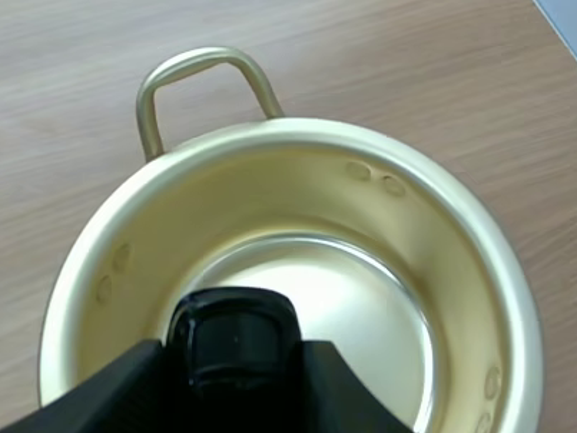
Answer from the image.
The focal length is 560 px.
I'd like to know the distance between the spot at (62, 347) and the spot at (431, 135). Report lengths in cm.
20.9 cm
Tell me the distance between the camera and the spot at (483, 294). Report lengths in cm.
19.6 cm
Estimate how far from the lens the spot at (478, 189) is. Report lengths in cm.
28.3 cm
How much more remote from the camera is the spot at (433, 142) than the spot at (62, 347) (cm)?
11.0 cm
